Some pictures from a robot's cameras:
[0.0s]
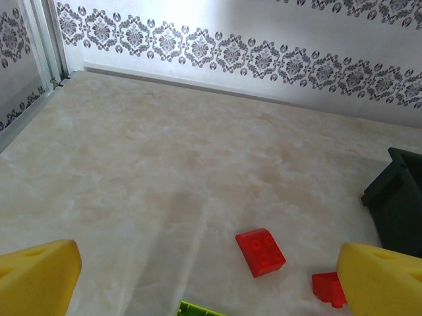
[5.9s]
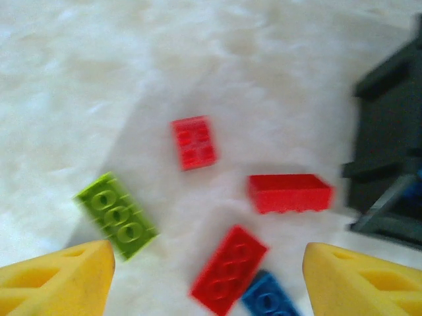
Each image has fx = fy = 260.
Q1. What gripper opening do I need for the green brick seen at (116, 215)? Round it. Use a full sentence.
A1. The green brick seen at (116, 215) has a width of 3 centimetres.

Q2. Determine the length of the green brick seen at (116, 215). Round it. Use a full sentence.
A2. The estimated length of the green brick seen at (116, 215) is 6 centimetres.

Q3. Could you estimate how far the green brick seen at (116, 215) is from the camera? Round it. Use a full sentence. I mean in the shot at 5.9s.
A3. Seen from the camera, the green brick seen at (116, 215) lies at a depth of 20 centimetres.

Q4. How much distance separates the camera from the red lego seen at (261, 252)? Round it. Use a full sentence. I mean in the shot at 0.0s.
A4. The depth of the red lego seen at (261, 252) is 26 centimetres.

